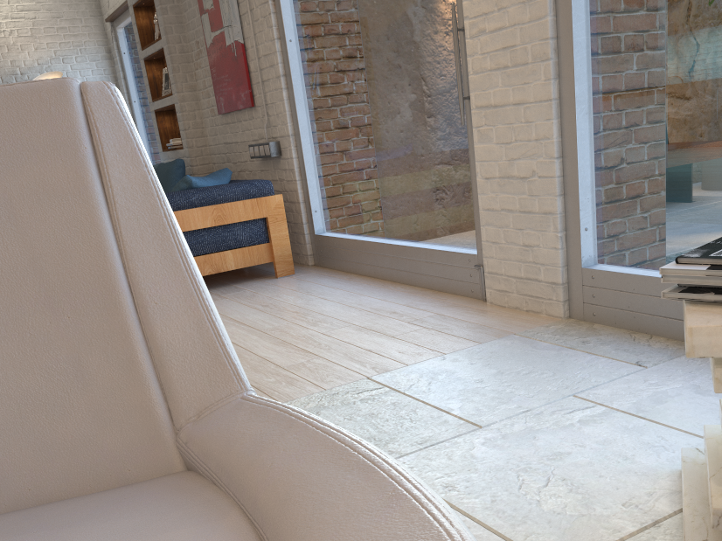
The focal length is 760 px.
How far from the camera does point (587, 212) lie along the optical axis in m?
3.12

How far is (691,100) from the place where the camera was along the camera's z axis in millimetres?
2643

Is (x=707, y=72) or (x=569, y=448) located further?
(x=707, y=72)

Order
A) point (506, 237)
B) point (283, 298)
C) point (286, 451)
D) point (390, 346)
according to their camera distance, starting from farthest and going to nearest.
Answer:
point (283, 298), point (506, 237), point (390, 346), point (286, 451)

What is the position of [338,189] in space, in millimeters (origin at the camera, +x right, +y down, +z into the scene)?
(-141, -513, 5062)

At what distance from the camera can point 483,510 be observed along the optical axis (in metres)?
1.70

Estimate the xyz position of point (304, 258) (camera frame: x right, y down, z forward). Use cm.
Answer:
(-40, -8, 552)

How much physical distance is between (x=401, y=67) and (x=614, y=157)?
5.01 ft

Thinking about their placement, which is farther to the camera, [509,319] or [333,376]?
[509,319]

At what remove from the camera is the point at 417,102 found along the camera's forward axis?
4.09 meters

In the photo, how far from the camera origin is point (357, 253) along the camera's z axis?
4.86m

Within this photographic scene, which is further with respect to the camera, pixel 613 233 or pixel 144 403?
pixel 613 233

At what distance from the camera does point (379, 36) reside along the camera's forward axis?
429 centimetres

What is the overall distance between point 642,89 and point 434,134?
4.41 ft

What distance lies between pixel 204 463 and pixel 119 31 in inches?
337

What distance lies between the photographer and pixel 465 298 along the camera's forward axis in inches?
152

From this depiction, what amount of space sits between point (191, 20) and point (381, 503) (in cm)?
634

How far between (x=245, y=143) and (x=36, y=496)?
202 inches

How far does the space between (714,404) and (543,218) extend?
1.29 meters

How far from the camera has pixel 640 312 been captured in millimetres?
2898

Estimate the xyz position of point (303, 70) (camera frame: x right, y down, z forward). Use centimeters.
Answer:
(-36, -126, 516)

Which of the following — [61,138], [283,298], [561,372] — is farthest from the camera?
[283,298]

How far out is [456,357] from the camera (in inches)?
115
